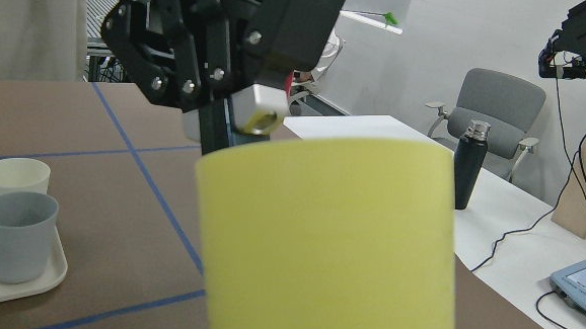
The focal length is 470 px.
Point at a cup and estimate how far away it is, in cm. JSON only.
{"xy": [325, 247], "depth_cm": 10.7}
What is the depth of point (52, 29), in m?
1.61
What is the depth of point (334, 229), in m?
0.11
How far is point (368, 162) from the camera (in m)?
0.11
